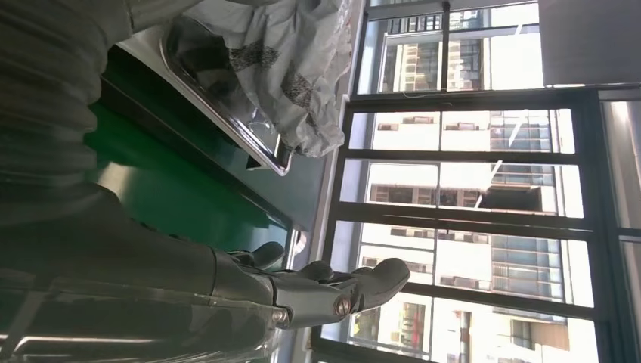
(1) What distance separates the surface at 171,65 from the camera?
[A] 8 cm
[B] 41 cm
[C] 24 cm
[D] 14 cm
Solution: [C]
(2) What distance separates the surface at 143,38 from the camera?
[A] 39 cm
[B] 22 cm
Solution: [B]
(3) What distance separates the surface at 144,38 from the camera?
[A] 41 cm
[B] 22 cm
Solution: [B]
